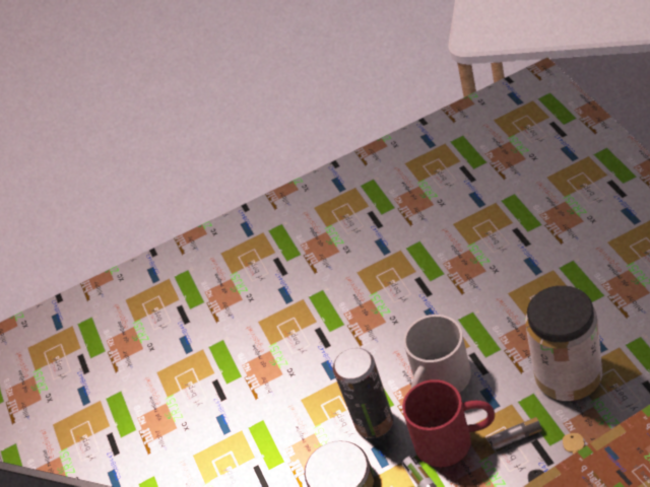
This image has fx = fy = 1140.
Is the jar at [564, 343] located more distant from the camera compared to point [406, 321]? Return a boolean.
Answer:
False
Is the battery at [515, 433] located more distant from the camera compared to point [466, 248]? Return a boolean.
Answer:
False
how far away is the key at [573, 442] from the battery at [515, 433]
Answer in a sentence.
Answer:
I get 0.2 ft.
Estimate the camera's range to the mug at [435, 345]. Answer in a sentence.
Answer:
The camera is 5.0 ft from the mug at [435, 345].
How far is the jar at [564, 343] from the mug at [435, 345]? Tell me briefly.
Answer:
Looks like 0.7 ft.
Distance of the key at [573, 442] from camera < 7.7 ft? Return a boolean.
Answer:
True
